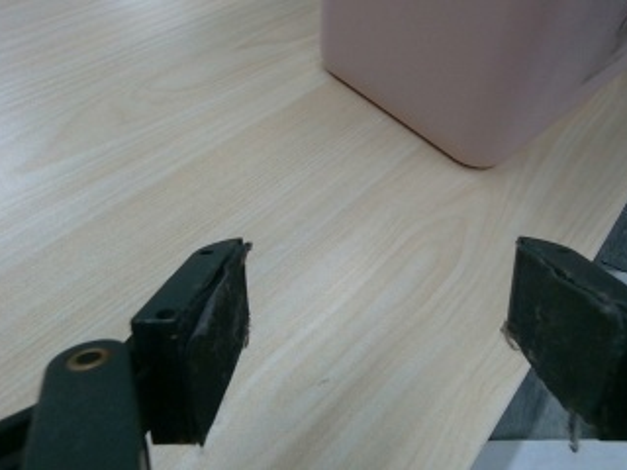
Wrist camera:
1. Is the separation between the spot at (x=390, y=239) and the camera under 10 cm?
No
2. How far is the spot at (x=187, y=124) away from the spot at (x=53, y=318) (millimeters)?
~126 mm
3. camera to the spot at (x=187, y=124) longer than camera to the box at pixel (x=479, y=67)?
Yes
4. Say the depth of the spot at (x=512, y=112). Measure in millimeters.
~205 mm
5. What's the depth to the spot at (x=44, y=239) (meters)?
~0.199 m
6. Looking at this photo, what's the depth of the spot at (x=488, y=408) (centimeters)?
~15.8 cm
